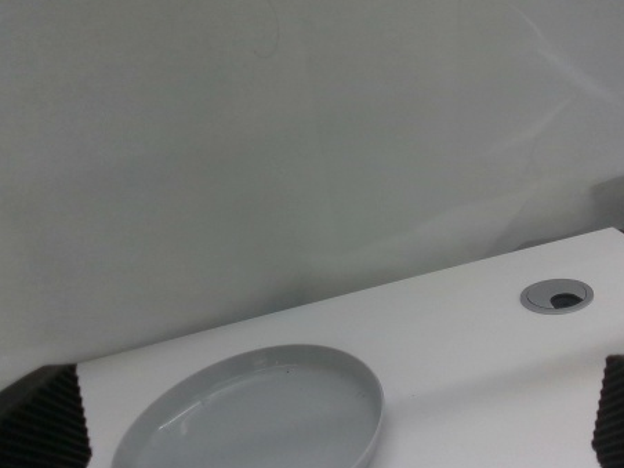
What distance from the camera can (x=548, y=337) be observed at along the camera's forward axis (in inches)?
18.47

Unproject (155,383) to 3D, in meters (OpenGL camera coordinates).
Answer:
(-0.138, -0.131, -0.552)

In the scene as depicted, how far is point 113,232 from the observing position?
1.931 ft

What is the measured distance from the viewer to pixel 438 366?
465mm

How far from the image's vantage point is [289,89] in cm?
56.3

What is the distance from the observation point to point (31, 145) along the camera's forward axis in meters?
0.555

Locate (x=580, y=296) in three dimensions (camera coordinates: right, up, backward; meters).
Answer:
(0.222, -0.051, -0.515)

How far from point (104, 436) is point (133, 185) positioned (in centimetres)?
21.9

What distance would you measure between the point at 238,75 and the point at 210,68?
0.024 metres

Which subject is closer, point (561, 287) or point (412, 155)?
point (561, 287)

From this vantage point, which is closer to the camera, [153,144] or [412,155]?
[153,144]

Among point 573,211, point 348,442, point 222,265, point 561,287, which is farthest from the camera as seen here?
point 573,211

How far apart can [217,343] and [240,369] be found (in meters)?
0.090

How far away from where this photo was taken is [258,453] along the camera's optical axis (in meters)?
0.417

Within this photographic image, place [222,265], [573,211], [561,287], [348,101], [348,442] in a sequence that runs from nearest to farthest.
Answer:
[348,442], [561,287], [348,101], [222,265], [573,211]

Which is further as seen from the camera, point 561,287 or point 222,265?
point 222,265

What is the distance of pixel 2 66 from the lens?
0.529 metres

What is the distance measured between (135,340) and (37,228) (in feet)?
0.470

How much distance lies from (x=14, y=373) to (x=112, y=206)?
0.677 feet

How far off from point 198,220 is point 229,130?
0.091 metres

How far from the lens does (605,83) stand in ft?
2.031

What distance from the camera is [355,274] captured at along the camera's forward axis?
0.638 meters

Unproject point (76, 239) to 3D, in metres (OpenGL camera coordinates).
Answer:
(-0.220, -0.005, -0.588)
